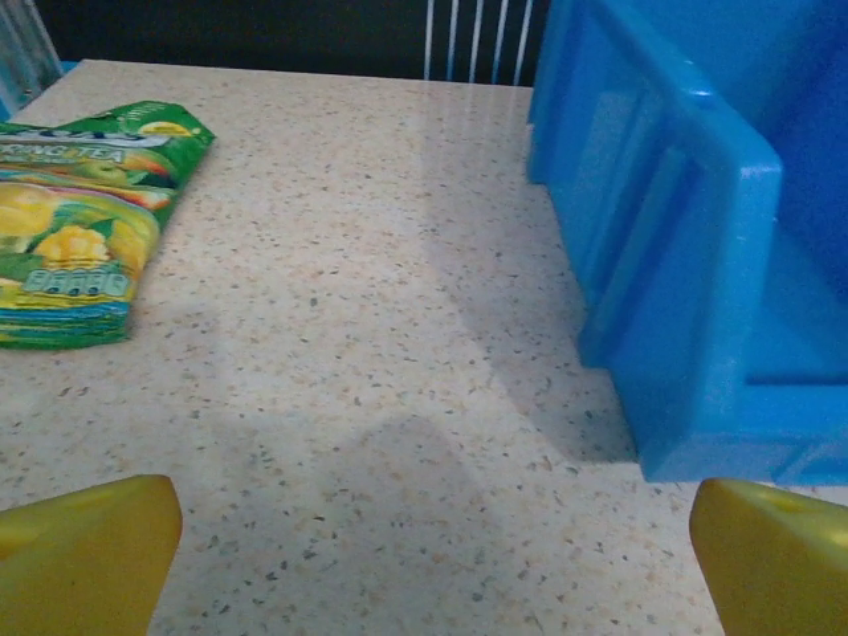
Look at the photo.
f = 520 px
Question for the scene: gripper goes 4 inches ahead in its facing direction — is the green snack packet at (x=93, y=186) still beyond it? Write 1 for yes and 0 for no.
1
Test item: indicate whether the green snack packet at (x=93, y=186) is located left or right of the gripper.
left
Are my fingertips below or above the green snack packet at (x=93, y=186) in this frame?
below
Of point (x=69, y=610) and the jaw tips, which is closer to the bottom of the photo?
point (x=69, y=610)
